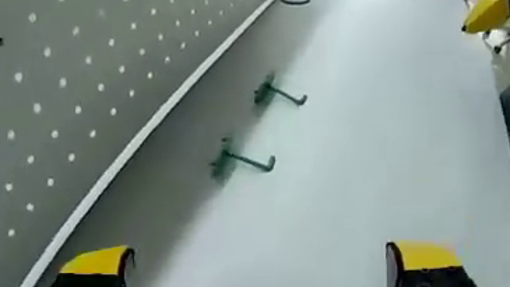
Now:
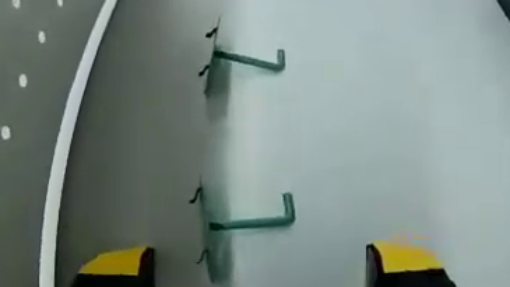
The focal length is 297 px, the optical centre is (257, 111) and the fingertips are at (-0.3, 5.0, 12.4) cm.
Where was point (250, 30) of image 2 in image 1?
[294, 80]
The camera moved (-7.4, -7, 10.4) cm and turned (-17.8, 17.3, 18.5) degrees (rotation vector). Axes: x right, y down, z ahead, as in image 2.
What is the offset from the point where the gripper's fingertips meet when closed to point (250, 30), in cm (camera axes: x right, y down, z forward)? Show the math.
Same point in image 1: (294, 80)
Lens distortion: small
With the camera's turn undone = (294, 80) rotated by (17.8, -17.3, -18.5) degrees = (174, -16)
Parallax in x = 174 - 250 = -76 px
Pixels from centre = 174 - 257 = -83 px
Depth = (focal length × move right - pixels from centre × move ahead) / parallax = (297 × (-7.4) - (-83) × 10.4) / (-76) = (-2197.8 - (-863.2)) / (-76) = -1334.6 / (-76) = 17.6 cm
Right of the camera = (x - centre x) × depth / focal length = (250 - 257) × 17.6 / 297 = -0.4 cm
Down from the camera = (y - centre y) × depth / focal length = (30 - 111) × 17.6 / 297 = -4.8 cm
Offset = (right, down, depth) - fingertips = (-0.4, -4.8, 17.6) - (-0.3, 5.0, 12.4) = (-0.1, -9.8, 5.2) cm
Between the fingers? no
